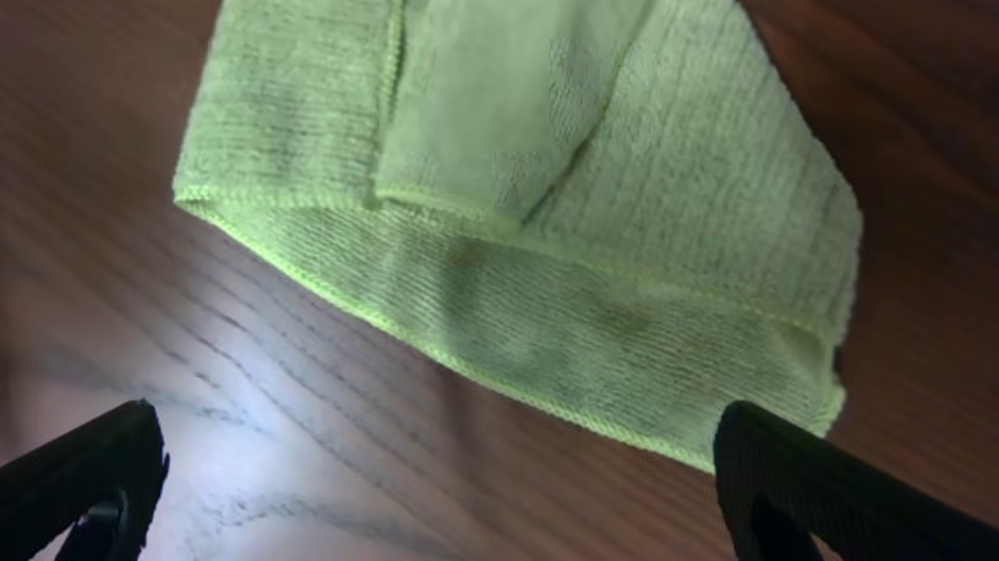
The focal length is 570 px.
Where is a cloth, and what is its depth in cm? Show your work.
Position in the image: (503, 147)
Opposite edges: (216, 32), (856, 254)
Size in the image = sqrt((856 - 216)^2 + (254 - 32)^2) = 677 px
Actual size: about 19.2 cm
Distance = focal length * actual size / size in the image = 570 * 19.2 / 677 = 16.2 cm
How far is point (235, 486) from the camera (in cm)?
19.6
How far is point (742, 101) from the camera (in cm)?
15.5
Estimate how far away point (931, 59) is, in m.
0.176
